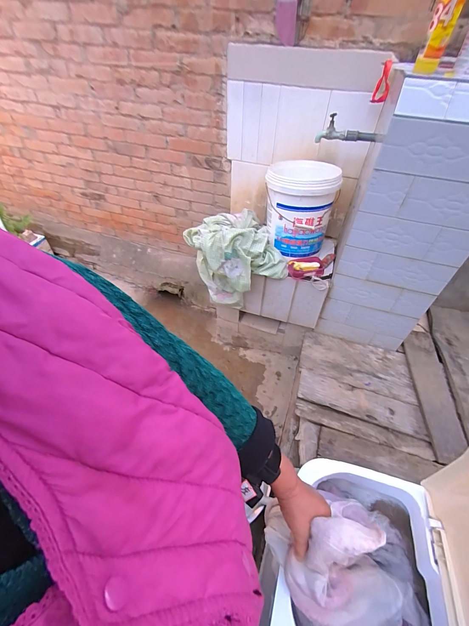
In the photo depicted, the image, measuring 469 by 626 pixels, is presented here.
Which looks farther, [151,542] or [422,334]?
[422,334]

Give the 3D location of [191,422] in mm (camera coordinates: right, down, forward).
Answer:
(-29, 74, 185)

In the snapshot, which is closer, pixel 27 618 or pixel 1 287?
pixel 27 618

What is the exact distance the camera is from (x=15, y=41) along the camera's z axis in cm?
132.5

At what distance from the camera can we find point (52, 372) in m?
0.13

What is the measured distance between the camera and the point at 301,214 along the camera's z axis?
1102 mm

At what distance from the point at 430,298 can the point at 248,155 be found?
1.07 m

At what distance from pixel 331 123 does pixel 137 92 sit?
3.058 ft

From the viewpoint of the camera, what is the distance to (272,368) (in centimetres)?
159.3

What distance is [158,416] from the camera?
169 millimetres

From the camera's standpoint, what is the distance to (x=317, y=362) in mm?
1310

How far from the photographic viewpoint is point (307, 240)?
1.19 metres

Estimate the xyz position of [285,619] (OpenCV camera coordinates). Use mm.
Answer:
(82, 495, 442)

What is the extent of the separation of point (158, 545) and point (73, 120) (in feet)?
6.65

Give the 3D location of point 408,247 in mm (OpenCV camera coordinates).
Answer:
(638, -241, 1004)

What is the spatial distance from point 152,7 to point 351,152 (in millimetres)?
955

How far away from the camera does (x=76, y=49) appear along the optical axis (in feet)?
4.19

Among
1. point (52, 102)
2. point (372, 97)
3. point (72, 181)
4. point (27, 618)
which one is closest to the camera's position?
point (27, 618)

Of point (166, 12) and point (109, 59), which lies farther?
point (109, 59)

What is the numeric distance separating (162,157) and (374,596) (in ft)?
5.90

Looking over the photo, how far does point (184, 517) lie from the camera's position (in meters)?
0.15

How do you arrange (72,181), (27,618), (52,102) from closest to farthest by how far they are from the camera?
(27,618) → (52,102) → (72,181)

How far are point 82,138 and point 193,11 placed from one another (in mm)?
933
